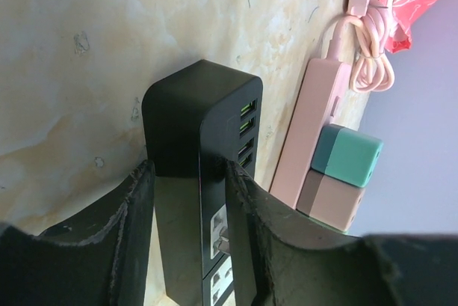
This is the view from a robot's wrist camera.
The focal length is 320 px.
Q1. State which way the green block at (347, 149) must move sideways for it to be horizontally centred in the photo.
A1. left

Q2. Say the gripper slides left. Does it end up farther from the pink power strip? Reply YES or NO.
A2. YES

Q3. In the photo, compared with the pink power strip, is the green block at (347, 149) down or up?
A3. down

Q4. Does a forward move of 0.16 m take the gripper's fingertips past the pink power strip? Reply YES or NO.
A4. YES

